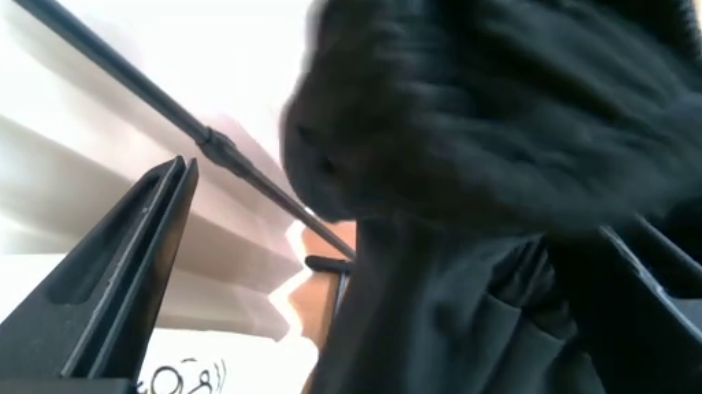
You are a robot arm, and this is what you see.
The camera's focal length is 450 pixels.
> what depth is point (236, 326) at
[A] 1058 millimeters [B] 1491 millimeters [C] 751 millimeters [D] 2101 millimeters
[A] 1058 millimeters
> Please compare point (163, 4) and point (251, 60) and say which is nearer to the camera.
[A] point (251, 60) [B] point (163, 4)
[B] point (163, 4)
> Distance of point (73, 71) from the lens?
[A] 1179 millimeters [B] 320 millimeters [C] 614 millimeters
[C] 614 millimeters
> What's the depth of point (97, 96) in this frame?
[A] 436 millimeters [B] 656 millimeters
[B] 656 millimeters
